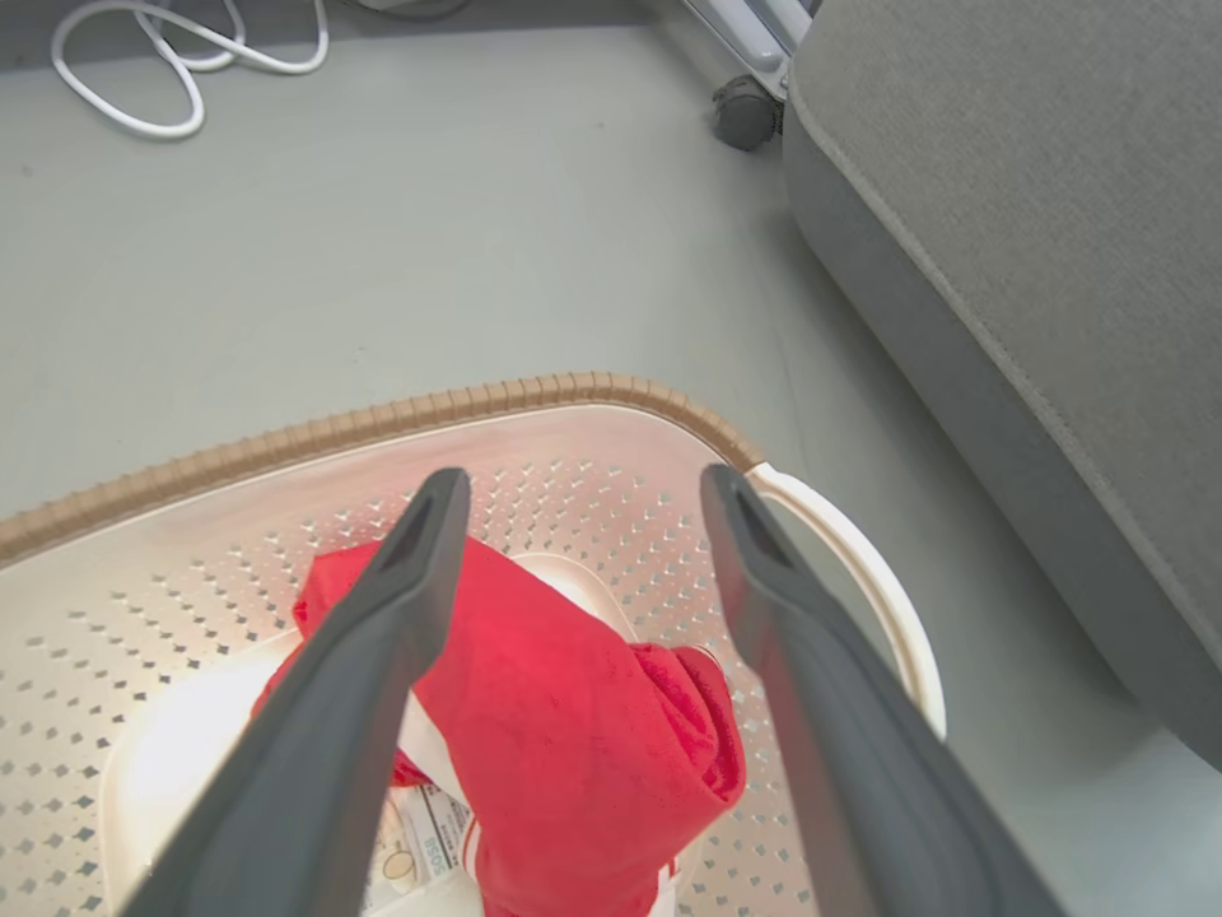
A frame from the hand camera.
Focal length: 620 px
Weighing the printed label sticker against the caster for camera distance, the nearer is the printed label sticker.
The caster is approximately 3 in in width.
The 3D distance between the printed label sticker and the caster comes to 24 in.
